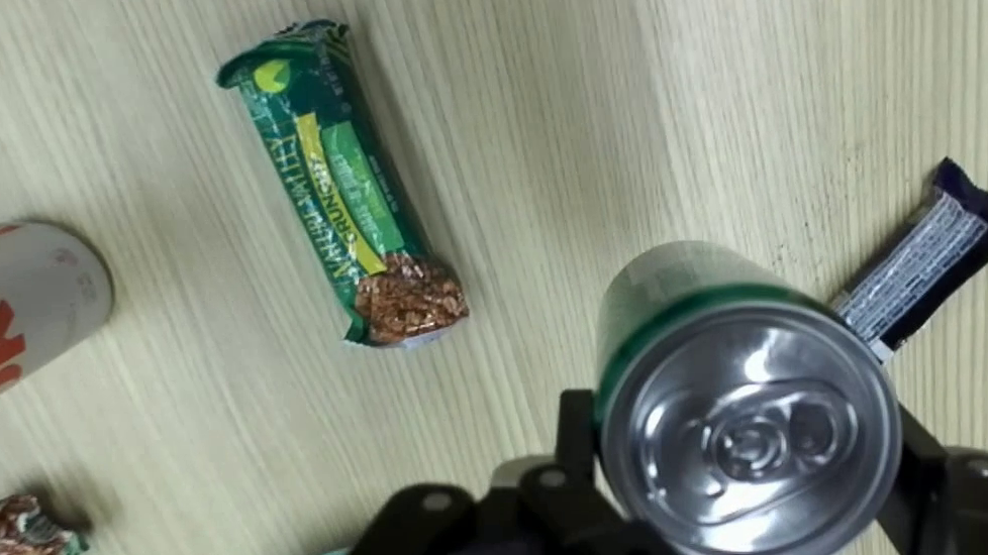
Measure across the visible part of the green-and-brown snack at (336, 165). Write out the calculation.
Real size ≈ 12.5 cm
Edge pixels: (273, 36), (421, 337)
Size in the image = √((421 - 273)² + (337 - 36)²) = 335 px
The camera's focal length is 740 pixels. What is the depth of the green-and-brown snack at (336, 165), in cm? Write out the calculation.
Distance = focal length · real size / size in the image = 740 · 12.5 / 335 = 27.6 cm
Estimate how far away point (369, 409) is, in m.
0.354
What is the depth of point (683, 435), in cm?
13.0
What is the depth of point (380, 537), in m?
0.108
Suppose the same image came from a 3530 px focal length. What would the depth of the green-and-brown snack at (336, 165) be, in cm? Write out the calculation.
Distance = focal length · real size / size in the image = 3530 · 12.5 / 335 = 131.7 cm
